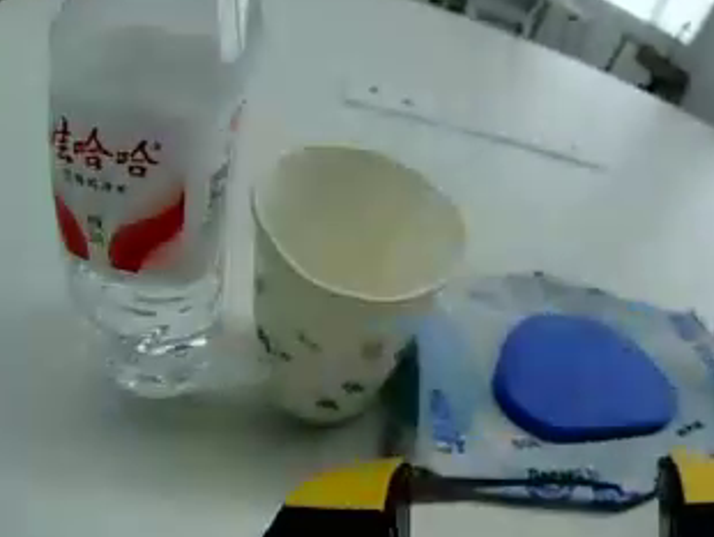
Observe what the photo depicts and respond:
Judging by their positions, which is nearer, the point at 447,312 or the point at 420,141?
the point at 447,312

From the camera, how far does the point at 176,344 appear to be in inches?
5.90

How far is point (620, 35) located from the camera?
2.533 metres

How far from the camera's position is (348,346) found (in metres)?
0.135

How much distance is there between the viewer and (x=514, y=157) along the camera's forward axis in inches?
16.10

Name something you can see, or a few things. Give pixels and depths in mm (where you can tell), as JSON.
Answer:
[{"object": "water bottle", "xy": [148, 81]}, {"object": "paper cup", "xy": [344, 277]}, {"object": "wipes pack", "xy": [574, 381], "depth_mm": 206}]

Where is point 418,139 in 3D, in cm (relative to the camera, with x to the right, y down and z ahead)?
(4.6, -10.2, 37.9)

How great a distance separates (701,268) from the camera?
357 mm

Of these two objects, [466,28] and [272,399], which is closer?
[272,399]

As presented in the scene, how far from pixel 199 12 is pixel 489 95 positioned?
0.490 m

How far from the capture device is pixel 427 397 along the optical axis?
17.2 centimetres

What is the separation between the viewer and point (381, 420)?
0.184m

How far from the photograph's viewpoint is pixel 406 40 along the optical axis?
60.6 cm

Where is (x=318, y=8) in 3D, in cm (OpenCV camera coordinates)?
(-7.5, -35.4, 61.5)

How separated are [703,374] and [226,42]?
0.918 feet

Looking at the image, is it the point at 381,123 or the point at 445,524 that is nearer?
the point at 445,524

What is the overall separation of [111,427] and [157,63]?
4.83 inches

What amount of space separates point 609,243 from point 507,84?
1.116 ft
